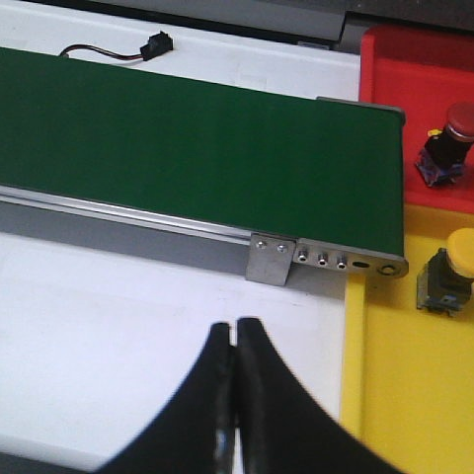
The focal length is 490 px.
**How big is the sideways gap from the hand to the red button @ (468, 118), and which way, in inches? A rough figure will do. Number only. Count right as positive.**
+8

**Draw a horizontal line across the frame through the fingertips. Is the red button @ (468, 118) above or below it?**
above

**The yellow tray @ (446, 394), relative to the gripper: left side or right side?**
right

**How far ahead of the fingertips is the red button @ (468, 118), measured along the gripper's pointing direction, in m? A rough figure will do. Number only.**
0.32

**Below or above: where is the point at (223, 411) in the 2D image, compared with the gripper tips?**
below

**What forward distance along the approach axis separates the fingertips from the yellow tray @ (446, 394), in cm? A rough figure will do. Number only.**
19

